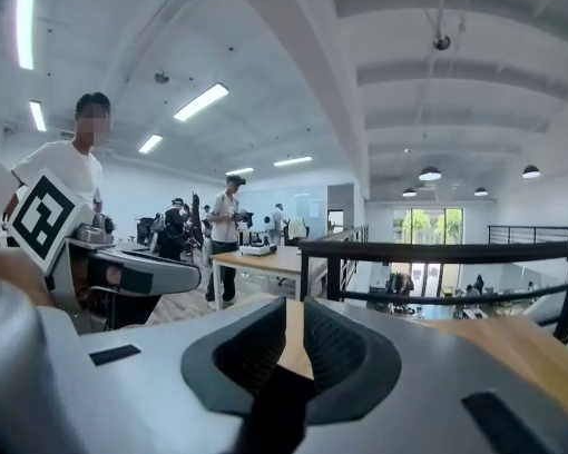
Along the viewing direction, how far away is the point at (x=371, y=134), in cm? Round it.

approximately 375 centimeters

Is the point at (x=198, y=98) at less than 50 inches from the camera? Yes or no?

no

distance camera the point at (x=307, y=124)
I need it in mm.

approximately 3835 millimeters

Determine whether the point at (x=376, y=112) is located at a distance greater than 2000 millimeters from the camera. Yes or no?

yes

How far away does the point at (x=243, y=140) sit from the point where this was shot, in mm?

approximately 4665 millimeters

